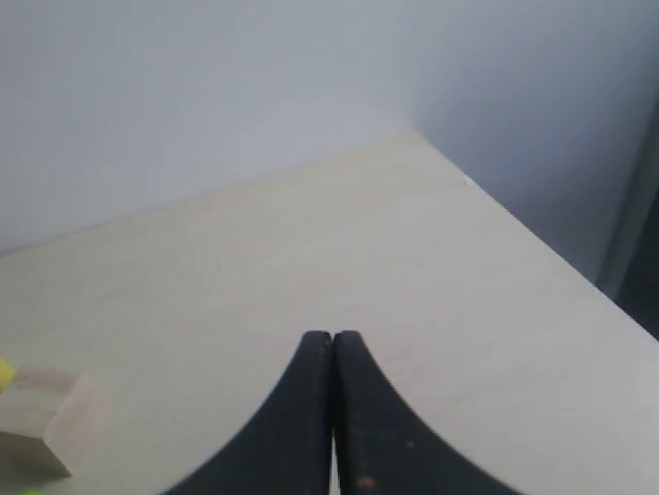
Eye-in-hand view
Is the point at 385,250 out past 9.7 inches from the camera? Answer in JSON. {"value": true}
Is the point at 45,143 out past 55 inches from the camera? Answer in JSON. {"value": false}
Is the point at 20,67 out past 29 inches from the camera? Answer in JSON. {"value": false}
